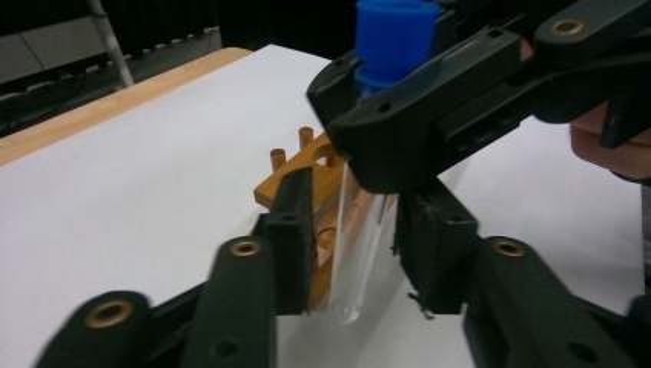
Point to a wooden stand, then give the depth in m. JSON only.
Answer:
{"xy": [326, 187], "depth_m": 0.168}

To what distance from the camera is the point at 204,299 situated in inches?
2.21

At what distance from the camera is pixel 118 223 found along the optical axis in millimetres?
260

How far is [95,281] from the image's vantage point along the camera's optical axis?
0.729 feet

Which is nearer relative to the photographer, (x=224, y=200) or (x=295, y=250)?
(x=295, y=250)

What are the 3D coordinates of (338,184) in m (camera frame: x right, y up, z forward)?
(0.006, 0.000, 0.170)

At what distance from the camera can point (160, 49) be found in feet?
7.118

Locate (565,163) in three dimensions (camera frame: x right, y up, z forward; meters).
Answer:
(0.233, 0.021, 0.321)

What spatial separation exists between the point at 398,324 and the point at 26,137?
1.479 ft

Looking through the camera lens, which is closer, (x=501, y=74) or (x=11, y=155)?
(x=501, y=74)

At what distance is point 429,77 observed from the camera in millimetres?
72

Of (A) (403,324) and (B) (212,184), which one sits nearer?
(A) (403,324)

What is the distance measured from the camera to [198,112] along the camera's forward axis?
385 millimetres

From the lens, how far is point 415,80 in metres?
0.073

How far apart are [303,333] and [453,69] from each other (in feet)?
0.574

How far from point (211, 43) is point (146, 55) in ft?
1.374

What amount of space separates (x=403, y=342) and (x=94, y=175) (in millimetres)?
295

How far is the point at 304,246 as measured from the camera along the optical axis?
0.256 feet
